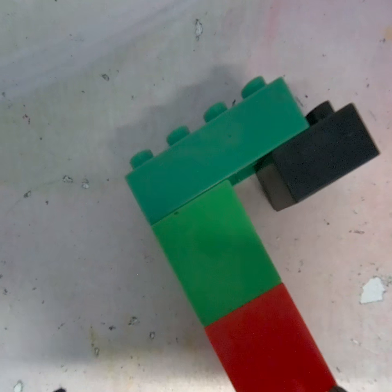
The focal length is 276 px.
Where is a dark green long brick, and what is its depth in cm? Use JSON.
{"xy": [212, 151], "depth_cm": 9.3}
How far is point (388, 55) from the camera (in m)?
0.119
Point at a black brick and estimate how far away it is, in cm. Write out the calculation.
Pixel: (322, 155)
Endpoints: (299, 133), (329, 184)
Size in pixels = sqrt((329 - 299)^2 + (184 - 133)^2) = 59 px
True size: about 1.9 cm
Distance from the camera = focal length * true size / size in pixels = 276 * 1.9 / 59 = 8.9 cm
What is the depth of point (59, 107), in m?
0.130
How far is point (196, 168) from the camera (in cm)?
9.3
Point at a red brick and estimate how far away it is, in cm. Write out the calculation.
Pixel: (269, 351)
Endpoints: (229, 378), (310, 334)
Size in pixels = sqrt((310 - 229)^2 + (378 - 334)^2) = 92 px
True size: about 2.9 cm
Distance from the camera = focal length * true size / size in pixels = 276 * 2.9 / 92 = 8.7 cm
